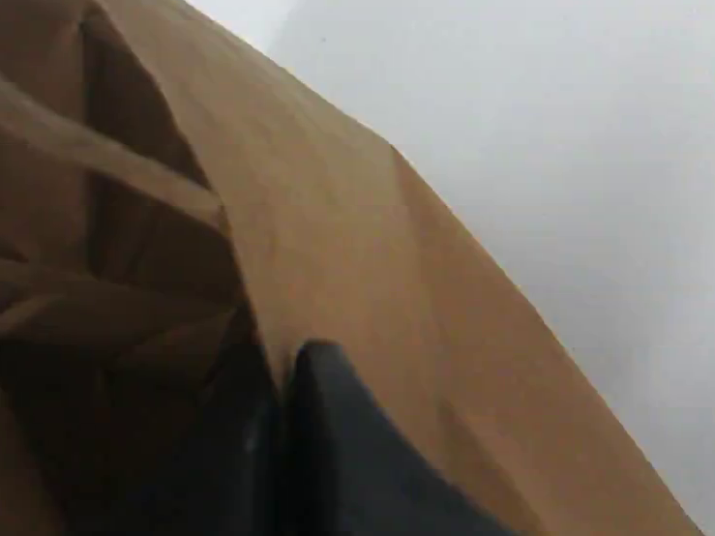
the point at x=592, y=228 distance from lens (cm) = 35.1
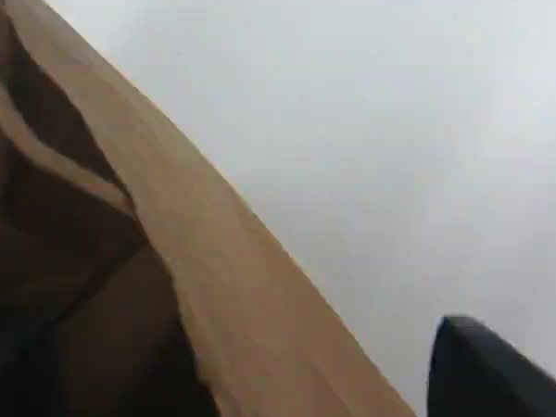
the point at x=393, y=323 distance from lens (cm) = 42.1
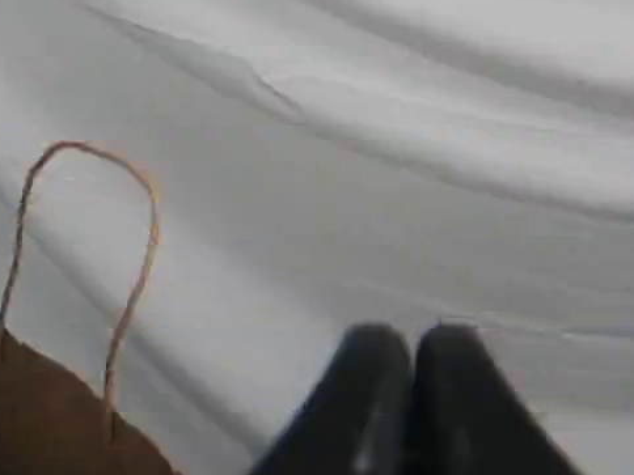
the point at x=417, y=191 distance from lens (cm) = 106.3
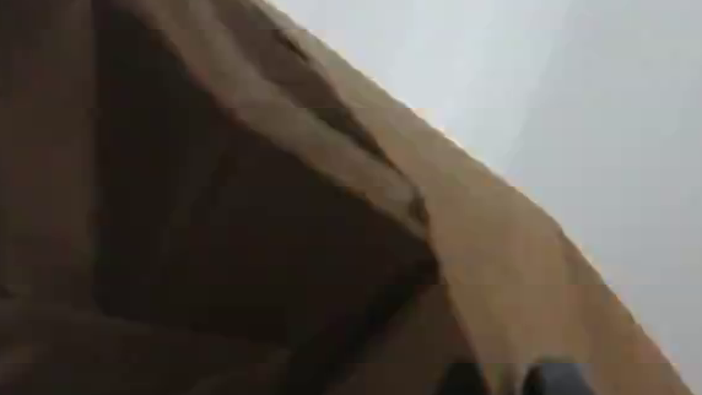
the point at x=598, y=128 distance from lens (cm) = 45.3
